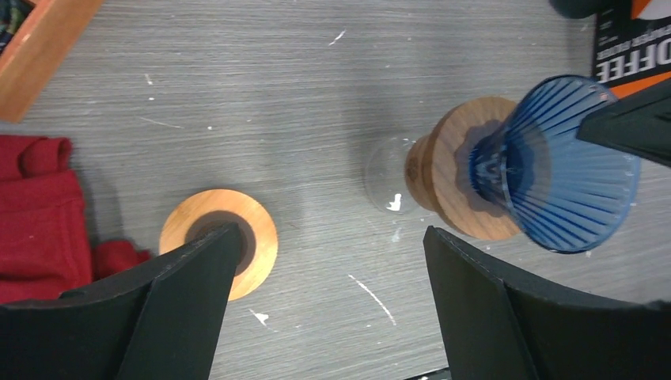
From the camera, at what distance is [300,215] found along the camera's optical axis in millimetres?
345

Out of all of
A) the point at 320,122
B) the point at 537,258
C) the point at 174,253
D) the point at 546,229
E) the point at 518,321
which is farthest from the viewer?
the point at 537,258

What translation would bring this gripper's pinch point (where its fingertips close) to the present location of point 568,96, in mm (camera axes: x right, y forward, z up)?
(133, 41, 72)

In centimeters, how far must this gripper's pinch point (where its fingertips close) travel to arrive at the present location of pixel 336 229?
20.7

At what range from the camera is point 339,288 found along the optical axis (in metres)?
0.356

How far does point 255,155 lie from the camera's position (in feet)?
1.091

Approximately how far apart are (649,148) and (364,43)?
264mm

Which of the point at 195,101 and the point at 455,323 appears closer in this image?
the point at 455,323

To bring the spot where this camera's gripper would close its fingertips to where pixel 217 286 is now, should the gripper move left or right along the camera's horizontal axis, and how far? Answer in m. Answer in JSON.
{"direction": "left", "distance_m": 0.040}

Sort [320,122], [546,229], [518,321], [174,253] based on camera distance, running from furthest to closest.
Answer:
[320,122]
[546,229]
[174,253]
[518,321]

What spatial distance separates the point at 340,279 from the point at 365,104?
0.613 ft

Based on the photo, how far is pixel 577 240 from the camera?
0.639ft

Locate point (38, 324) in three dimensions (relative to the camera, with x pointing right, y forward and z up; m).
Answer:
(-0.043, 0.049, -0.019)

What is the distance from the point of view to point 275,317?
1.109ft

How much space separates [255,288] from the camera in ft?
1.012

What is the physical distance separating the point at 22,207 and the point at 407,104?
351 mm

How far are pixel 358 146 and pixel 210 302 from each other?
26.9cm

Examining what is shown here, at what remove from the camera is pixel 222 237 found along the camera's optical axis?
5.00 inches

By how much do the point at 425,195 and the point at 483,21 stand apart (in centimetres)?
28.5

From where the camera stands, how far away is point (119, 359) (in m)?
0.068

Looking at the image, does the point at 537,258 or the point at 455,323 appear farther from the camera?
the point at 537,258

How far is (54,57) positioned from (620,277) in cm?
68.8

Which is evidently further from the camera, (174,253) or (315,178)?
(315,178)

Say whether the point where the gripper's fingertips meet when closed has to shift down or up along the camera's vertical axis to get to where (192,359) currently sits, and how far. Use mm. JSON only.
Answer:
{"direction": "down", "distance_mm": 33}

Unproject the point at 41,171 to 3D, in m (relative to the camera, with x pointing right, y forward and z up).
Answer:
(-0.232, 0.267, 0.017)

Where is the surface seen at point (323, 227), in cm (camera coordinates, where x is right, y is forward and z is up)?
(-1.2, 35.1, -3.6)

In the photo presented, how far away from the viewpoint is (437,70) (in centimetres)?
38.7
